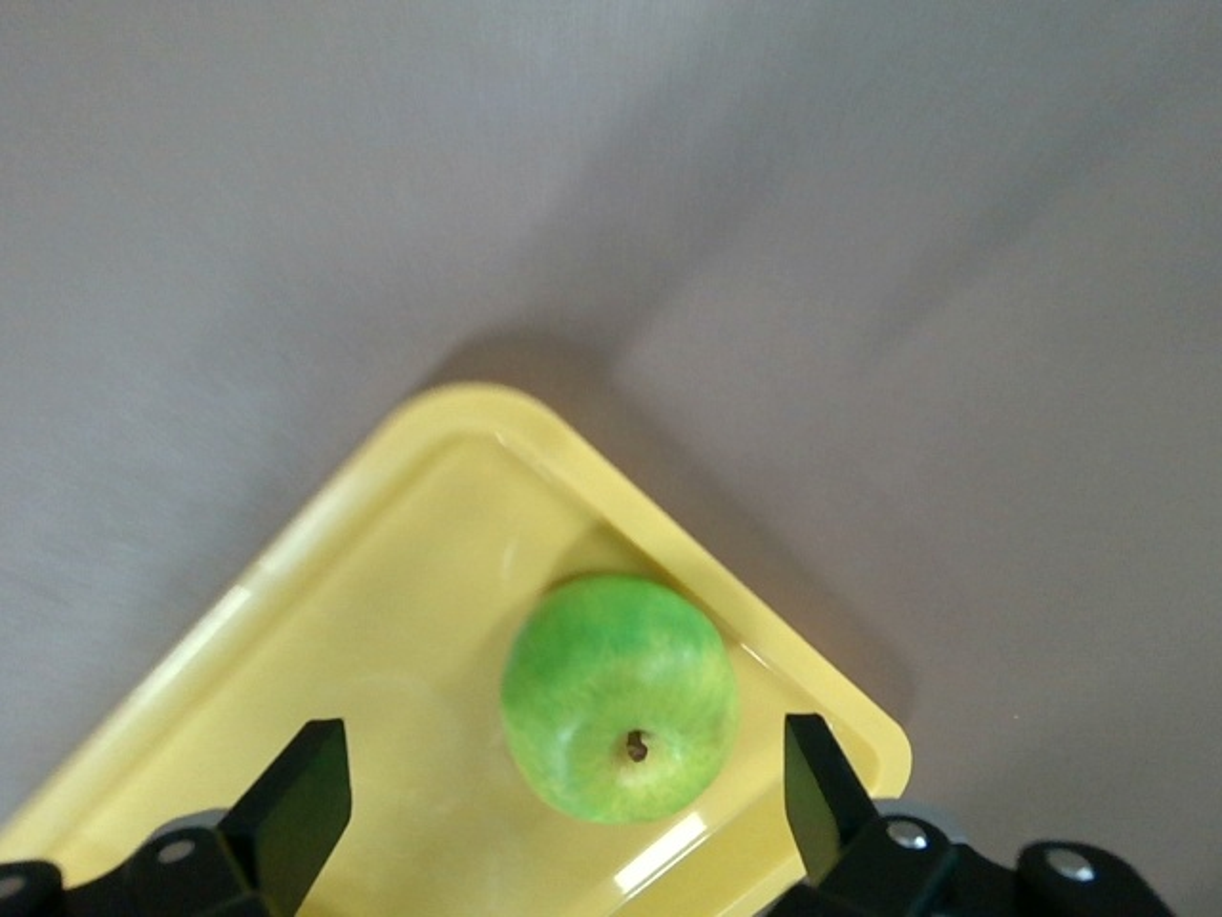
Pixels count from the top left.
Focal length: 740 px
Does the apple measure wider than 3 centimetres across?
yes
What's the range from the camera to the apple? A rough figure will do.
23 centimetres
